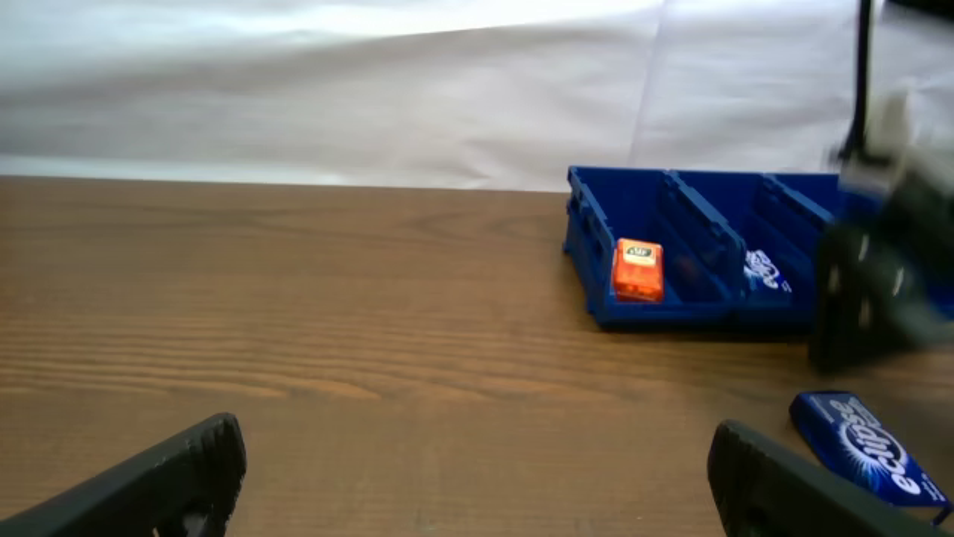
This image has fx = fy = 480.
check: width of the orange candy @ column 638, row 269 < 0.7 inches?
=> No.
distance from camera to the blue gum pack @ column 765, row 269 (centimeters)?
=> The depth is 41.6 centimeters.
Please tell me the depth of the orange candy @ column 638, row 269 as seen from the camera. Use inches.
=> Somewhere near 15.2 inches.
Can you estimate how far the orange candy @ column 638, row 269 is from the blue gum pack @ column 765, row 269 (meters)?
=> Roughly 0.124 meters in a straight line.
